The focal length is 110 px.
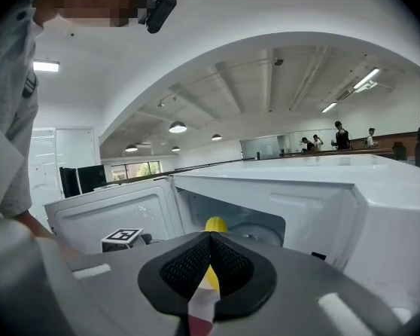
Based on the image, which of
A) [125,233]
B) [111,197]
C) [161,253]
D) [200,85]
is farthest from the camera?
[200,85]

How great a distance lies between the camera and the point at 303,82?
264.0 cm

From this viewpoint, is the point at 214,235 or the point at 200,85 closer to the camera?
the point at 214,235

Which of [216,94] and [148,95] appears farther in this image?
[216,94]

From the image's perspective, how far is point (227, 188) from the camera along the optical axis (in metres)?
0.123

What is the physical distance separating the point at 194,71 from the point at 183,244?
1.611 m

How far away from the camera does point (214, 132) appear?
553.8 cm

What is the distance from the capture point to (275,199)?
0.255 ft

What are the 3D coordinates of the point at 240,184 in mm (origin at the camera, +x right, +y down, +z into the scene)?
(29, 16, 107)

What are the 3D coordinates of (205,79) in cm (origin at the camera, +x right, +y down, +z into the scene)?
(-12.4, -249.2, 276.6)

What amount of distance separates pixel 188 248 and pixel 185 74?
1.647 meters

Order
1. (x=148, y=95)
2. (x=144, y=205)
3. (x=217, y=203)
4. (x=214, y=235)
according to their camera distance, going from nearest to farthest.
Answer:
(x=214, y=235), (x=144, y=205), (x=217, y=203), (x=148, y=95)

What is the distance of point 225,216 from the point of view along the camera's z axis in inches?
15.94

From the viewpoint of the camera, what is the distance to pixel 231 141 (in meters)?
5.372

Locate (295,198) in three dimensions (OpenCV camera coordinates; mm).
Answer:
(58, 20, 65)

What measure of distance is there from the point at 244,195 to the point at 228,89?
13.736 ft

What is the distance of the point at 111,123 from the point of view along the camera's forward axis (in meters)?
1.824

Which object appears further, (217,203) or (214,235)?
(217,203)

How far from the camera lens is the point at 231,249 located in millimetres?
73

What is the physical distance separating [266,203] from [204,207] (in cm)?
29.7

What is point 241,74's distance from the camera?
106.74 inches

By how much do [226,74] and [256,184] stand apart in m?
3.783

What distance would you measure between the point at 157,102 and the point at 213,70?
74.07 inches
